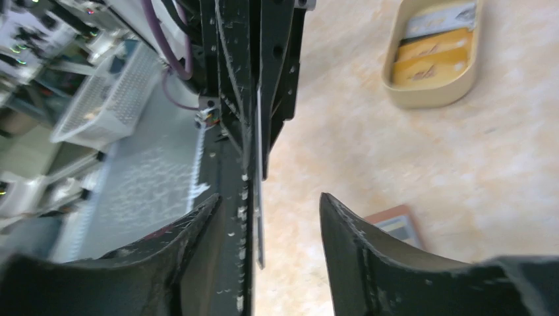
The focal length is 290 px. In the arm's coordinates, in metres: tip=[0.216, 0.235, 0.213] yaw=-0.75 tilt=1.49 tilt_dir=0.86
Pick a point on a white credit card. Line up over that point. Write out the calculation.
White credit card: pixel (455, 18)
Going straight down, the gripper lands at: (376, 277)
Error right in the picture ~ 0.175 m
Error up in the picture ~ 0.308 m
Picture right, in the arm's axes = (cos(yaw), sin(yaw)) = (cos(-0.75), sin(-0.75)) = (0.732, -0.682)
Picture up, in the arm's axes = (-sin(yaw), cos(yaw)) = (0.682, 0.732)
Move = error right * picture right + error up * picture up = 0.175 * (0.732, -0.682) + 0.308 * (0.682, 0.732) = (0.338, 0.106) m
Target = tip + move = (0.216, 0.235) + (0.338, 0.106) = (0.554, 0.341) m
Length of the move = sqrt(0.338**2 + 0.106**2) = 0.354 m
Lined up before moving (within 0.02 m)? 0.354 >= 0.02, so no
